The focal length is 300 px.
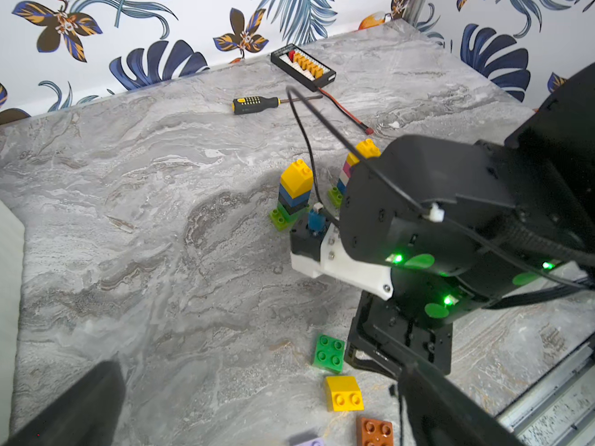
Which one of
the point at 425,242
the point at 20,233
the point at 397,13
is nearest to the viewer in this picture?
the point at 425,242

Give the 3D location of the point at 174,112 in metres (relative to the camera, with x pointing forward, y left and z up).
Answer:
(0.552, 0.240, 0.201)

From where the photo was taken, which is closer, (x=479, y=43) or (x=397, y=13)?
(x=479, y=43)

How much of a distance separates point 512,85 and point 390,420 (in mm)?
767

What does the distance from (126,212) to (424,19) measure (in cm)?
89.9

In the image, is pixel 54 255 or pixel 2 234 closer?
pixel 2 234

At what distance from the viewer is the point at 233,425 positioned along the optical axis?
32.4 centimetres

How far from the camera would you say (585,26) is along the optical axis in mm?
626

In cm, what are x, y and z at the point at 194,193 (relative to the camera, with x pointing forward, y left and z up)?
(46.5, 16.7, 4.5)

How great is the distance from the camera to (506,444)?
0.234 ft

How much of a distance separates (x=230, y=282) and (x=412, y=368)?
324 millimetres

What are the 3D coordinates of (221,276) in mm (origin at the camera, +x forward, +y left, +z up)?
(402, 106, -67)

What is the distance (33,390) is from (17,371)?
0.031 meters

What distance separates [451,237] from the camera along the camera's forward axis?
0.530 feet

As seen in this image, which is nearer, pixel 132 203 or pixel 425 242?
pixel 425 242

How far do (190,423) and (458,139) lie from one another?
0.617 metres

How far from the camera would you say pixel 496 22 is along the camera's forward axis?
0.732m

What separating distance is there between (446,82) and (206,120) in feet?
1.776

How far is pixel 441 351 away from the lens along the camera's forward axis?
242 mm

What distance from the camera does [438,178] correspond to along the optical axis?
0.491ft

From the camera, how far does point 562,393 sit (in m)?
0.393

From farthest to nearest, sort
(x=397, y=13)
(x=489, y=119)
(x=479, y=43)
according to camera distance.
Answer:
1. (x=397, y=13)
2. (x=479, y=43)
3. (x=489, y=119)

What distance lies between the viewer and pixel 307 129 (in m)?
0.570
